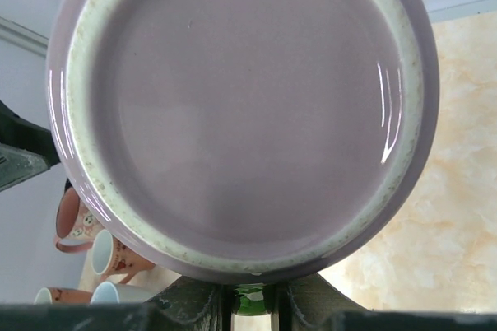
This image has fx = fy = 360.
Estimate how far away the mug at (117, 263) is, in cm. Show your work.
True size ≈ 8.1 cm
Endpoints: (92, 245), (134, 275)
Size in pixels = √((134 - 92)² + (275 - 245)²) = 52 px
Distance = focal length × true size / size in pixels = 360 × 8.1 / 52 = 56.1 cm
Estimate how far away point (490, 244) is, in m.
0.292
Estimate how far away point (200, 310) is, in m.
0.069
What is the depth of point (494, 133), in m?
0.308
